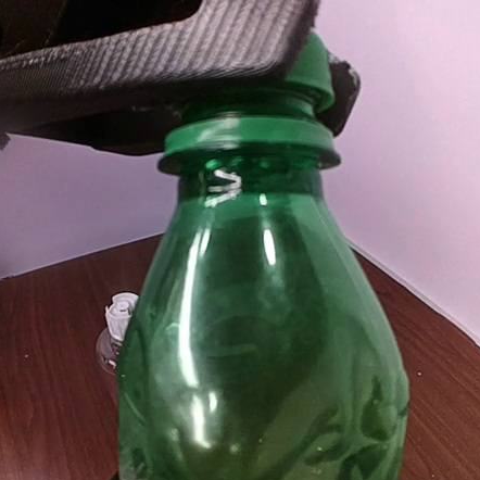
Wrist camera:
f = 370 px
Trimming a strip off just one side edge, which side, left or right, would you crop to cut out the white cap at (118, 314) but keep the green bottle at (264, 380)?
left
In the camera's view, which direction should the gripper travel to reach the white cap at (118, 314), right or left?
left
